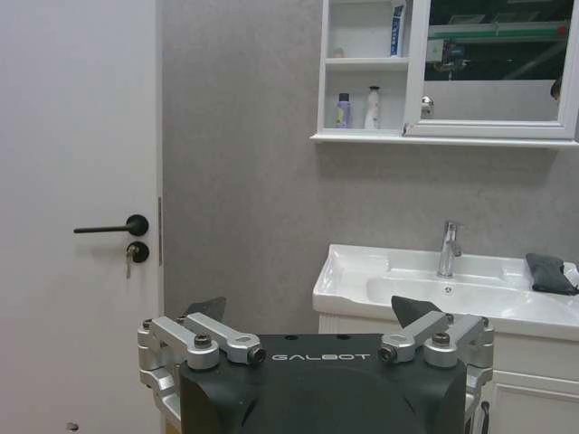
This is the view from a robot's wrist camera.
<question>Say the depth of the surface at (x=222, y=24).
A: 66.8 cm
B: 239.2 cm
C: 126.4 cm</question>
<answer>C</answer>
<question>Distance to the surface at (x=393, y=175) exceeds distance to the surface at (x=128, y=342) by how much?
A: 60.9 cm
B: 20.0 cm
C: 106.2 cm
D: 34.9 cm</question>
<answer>D</answer>
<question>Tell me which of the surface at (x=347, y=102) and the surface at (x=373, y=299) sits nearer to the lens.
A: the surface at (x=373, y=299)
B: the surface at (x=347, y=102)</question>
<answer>A</answer>
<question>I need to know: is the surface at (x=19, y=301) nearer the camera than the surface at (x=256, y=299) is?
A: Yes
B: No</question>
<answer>A</answer>
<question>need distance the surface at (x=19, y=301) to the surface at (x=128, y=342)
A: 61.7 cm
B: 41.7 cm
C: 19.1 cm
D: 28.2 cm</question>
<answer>D</answer>
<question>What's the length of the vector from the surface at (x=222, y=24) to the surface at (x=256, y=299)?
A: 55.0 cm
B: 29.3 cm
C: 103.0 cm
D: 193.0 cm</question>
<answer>C</answer>
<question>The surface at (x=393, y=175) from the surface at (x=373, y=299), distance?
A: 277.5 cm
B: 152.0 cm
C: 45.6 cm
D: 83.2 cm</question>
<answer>C</answer>
